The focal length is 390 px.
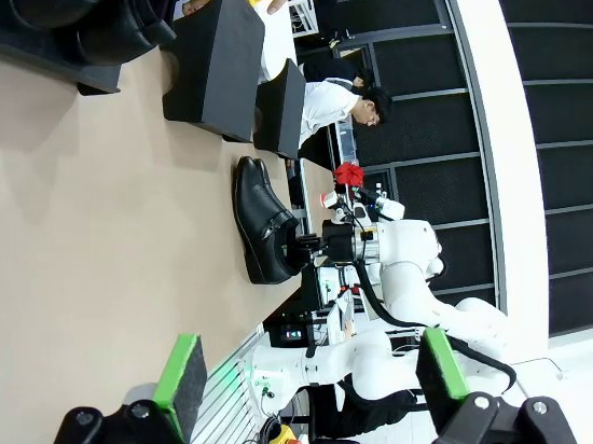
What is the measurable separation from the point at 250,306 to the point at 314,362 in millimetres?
353

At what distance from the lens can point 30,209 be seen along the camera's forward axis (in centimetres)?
29.3

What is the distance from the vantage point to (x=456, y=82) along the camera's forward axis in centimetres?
466.2

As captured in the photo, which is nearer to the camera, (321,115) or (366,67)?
(321,115)

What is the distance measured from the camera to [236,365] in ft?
3.20

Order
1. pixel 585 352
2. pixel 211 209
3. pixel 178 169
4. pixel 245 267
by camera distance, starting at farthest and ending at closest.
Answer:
1. pixel 585 352
2. pixel 245 267
3. pixel 211 209
4. pixel 178 169

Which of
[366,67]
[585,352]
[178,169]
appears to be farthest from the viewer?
[366,67]

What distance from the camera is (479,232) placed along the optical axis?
4.74 meters

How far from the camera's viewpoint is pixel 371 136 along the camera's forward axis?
5.15 meters

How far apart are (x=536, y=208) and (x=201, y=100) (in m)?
4.78

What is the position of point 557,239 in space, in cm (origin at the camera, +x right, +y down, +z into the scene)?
(327.2, 20.5, 413.3)

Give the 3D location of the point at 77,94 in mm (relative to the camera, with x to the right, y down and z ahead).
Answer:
(-239, -139, 364)

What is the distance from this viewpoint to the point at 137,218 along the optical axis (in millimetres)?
461

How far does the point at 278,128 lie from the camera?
0.95 meters

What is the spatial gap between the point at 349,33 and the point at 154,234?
534.8 cm

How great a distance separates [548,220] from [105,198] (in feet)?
16.50

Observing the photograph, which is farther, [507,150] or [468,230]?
[468,230]

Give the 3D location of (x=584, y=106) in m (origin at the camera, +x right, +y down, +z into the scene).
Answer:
(3.662, -1.521, 3.872)

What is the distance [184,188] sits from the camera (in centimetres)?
59.3

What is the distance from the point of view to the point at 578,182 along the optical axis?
4.00 meters

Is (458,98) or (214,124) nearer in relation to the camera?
(214,124)

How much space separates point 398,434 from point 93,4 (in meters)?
4.23

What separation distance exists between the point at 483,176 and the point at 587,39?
250.5cm
